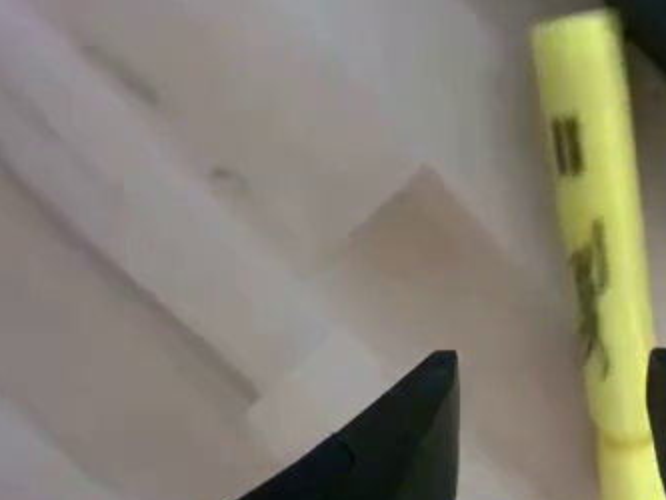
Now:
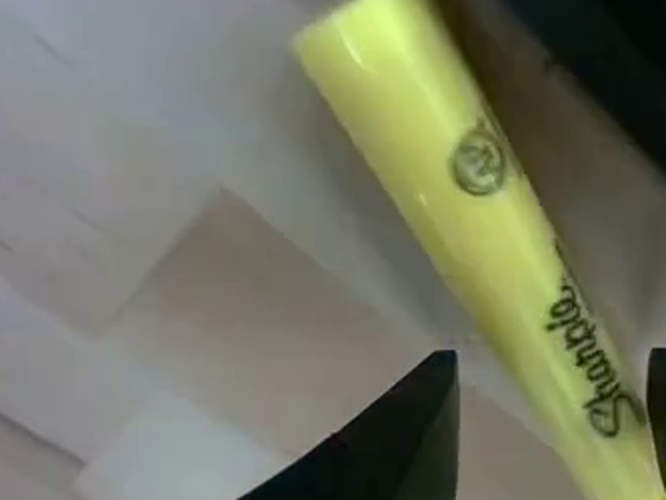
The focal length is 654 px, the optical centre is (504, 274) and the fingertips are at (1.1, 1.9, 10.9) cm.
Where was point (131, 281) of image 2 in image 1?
[339, 235]
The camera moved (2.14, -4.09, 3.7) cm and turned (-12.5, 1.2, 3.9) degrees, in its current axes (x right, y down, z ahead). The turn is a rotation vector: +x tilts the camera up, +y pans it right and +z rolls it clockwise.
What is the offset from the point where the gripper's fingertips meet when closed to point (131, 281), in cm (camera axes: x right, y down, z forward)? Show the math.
Same point in image 1: (339, 235)
Lens distortion: small
With the camera's turn undone = (339, 235) rotated by (12.5, -1.2, -3.9) degrees = (311, 100)
Shift in y = 100 - 281 = -181 px
Pixels from centre = 100 - 274 = -174 px
Depth = (focal length * move down - pixels from centre * move ahead) / shift = (654 * (-4.09) - (-174) * 3.7) / (-181) = (-2674.86 - (-643.8)) / (-181) = -2031.06 / (-181) = 11.2 cm
Right of the camera = (x - centre x) * depth / focal length = (131 - 504) * 11.2 / 654 = -6.4 cm
Down from the camera = (y - centre y) * depth / focal length = (281 - 274) * 11.2 / 654 = 0.1 cm
From the fingertips = (right, down, depth) - fingertips = (-6.4, 0.1, 11.2) - (1.1, 1.9, 10.9) = (-7.5, -1.8, 0.3) cm
If I closed now, would that point be between the fingertips? no
